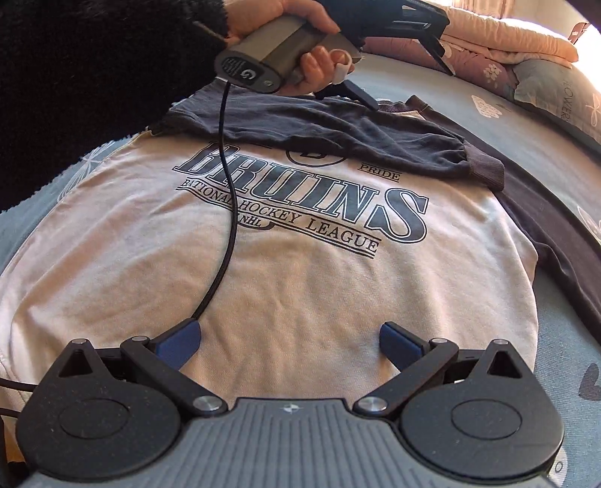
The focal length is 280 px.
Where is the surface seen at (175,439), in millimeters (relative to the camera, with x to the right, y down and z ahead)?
(-23, 36, 44)

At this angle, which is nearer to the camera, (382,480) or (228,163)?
(382,480)

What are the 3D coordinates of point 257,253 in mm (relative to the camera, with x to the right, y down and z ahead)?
(-22, -3, 183)

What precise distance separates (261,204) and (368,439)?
7.45 inches

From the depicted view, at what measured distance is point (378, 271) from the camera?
0.171 meters

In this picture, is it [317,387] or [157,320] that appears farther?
[157,320]

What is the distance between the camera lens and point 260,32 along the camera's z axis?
0.421 ft

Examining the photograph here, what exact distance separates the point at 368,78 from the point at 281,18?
39.4cm

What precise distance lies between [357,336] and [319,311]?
0.086 ft

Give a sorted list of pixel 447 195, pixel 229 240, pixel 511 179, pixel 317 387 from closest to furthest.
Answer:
1. pixel 317 387
2. pixel 229 240
3. pixel 447 195
4. pixel 511 179

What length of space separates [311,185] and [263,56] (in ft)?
0.385

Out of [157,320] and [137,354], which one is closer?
[137,354]

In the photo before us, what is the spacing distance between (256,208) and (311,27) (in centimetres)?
14.4

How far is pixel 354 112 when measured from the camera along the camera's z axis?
1.025ft

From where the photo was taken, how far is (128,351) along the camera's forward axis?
0.249ft

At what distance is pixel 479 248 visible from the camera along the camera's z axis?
0.179m

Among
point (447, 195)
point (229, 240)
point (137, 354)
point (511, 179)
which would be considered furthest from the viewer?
point (511, 179)

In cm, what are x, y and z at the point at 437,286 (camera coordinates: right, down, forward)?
(9.4, 1.8, 16.1)

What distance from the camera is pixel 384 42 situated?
1.958ft

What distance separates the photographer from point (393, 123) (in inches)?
11.47

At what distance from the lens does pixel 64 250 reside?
0.190 m

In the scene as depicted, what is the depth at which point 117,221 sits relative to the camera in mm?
207

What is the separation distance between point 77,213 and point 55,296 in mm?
99
